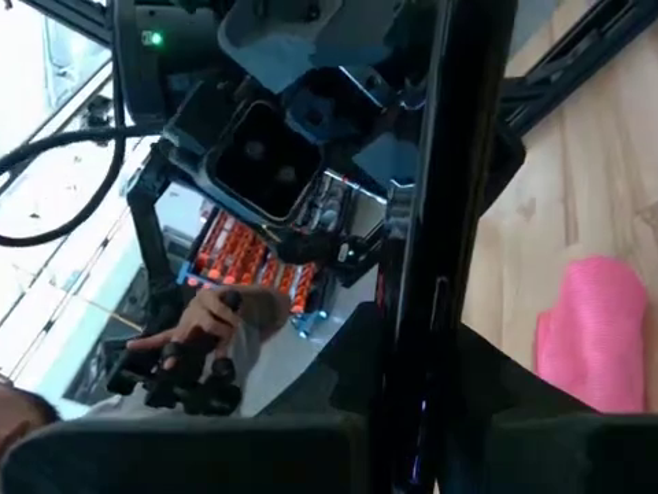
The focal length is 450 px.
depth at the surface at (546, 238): 40 cm
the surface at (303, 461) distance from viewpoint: 4 cm
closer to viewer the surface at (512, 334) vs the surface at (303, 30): The surface at (303, 30)
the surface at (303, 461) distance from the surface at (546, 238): 42 cm
